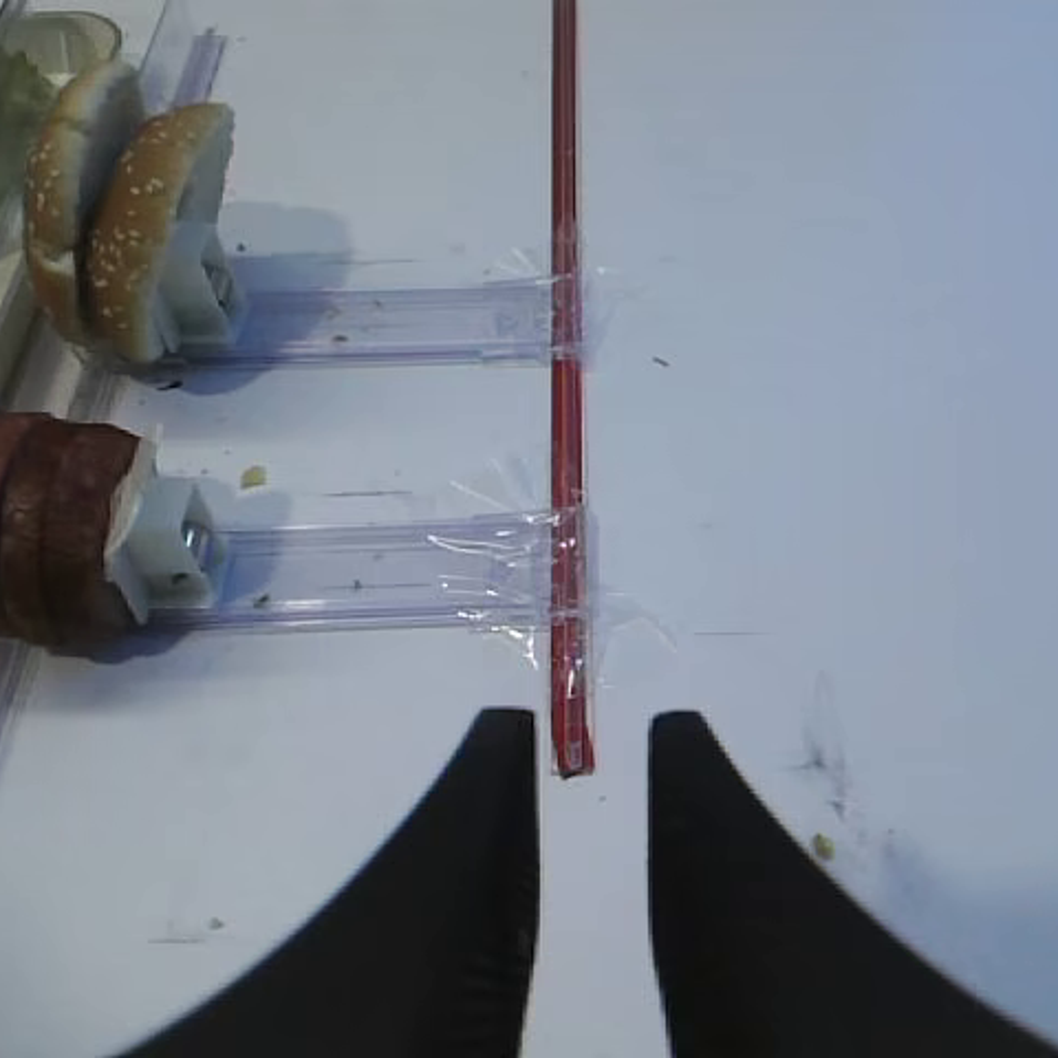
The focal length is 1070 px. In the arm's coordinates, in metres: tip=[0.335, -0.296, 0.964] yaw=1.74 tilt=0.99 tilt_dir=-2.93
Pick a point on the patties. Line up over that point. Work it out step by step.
Patties: pixel (16, 532)
Spot straight below the gripper: (629, 1043)
Offset right in the picture ≈ -0.155 m
Offset up in the picture ≈ 0.110 m
Picture right, in the arm's axes = (cos(yaw), sin(yaw)) = (cos(1.74), sin(1.74)) = (-0.168, 0.986)
Picture up, in the arm's axes = (-sin(yaw), cos(yaw)) = (-0.986, -0.168)
Move = offset right · picture right + offset up · picture up = -0.155 · (-0.168, 0.986) + 0.110 · (-0.986, -0.168) = (-0.082, -0.171) m
Goal = tip + move = (0.335, -0.296) + (-0.082, -0.171) = (0.253, -0.467) m
Length of the move = √((-0.082)² + (-0.171)²) = 0.190 m
Lined up to begin with (within 0.02 m)? 0.190 ≥ 0.02, so no
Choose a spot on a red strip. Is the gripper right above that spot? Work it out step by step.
Red strip: pixel (563, 375)
Spot straight below the gripper: (629, 1043)
Offset right in the picture ≈ -0.021 m
Offset up in the picture ≈ 0.212 m
Picture right, in the arm's axes = (cos(yaw), sin(yaw)) = (cos(1.74), sin(1.74)) = (-0.168, 0.986)
Picture up, in the arm's axes = (-sin(yaw), cos(yaw)) = (-0.986, -0.168)
Move = offset right · picture right + offset up · picture up = -0.021 · (-0.168, 0.986) + 0.212 · (-0.986, -0.168) = (-0.206, -0.056) m
Goal = tip + move = (0.335, -0.296) + (-0.206, -0.056) = (0.129, -0.352) m
Length of the move = √((-0.206)² + (-0.056)²) = 0.213 m
Lined up (within 0.02 m)? 0.213 ≥ 0.02, so no
